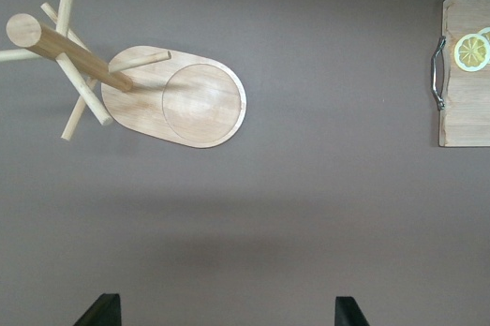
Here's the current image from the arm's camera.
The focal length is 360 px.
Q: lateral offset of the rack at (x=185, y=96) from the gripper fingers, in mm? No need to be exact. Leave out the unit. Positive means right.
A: -93
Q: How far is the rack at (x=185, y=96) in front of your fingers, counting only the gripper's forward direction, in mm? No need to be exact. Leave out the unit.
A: 402
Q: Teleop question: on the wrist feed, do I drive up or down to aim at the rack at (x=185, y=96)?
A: up
